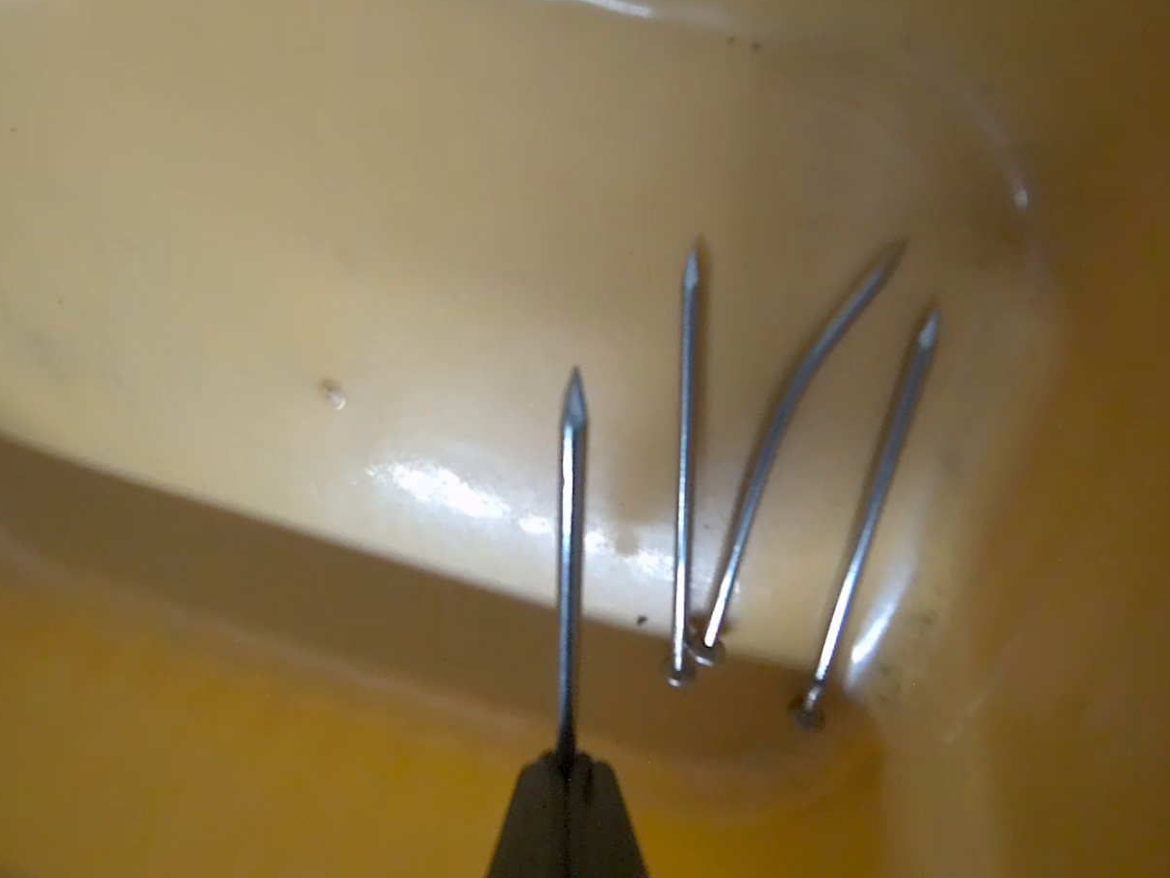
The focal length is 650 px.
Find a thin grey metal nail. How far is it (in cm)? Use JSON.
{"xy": [887, 457], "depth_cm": 10.1}
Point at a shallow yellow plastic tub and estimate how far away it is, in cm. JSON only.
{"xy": [189, 185], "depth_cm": 11.2}
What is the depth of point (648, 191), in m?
0.094
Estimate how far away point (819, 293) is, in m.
0.094
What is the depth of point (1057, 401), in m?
0.089
